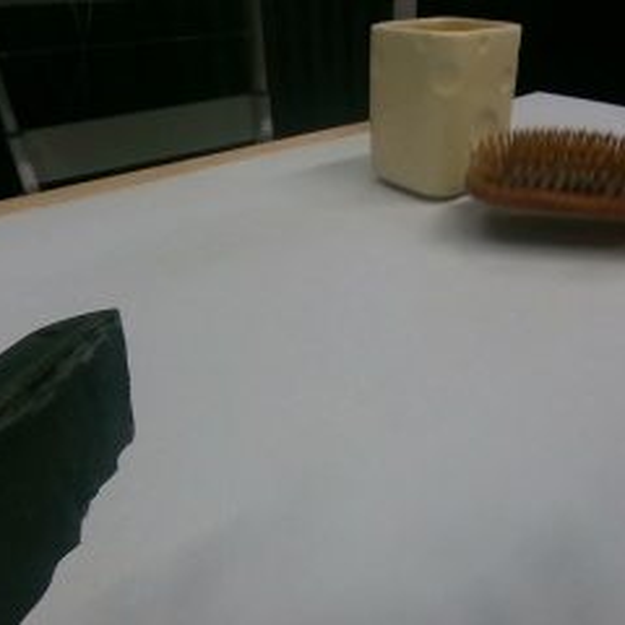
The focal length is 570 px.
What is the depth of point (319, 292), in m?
0.301
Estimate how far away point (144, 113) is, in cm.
171.7
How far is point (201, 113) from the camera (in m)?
1.812
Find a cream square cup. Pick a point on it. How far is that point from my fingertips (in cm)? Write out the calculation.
Where the fingertips would meet: at (402, 350), depth ~ 11.4 cm
Cream square cup: at (444, 102), depth ~ 36.7 cm
Ahead = object depth - fingertip depth = 36.7 - 11.4 = 25.3 cm
Right of the fingertips ~ 4.9 cm
Down from the fingertips ~ -14.4 cm
Distance = sqrt(ahead**2 + right**2 + down**2) = sqrt(25.3**2 + 4.9**2 + (-14.4)**2) = 29.5 cm
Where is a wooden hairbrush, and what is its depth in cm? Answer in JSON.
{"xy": [584, 173], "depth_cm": 32.8}
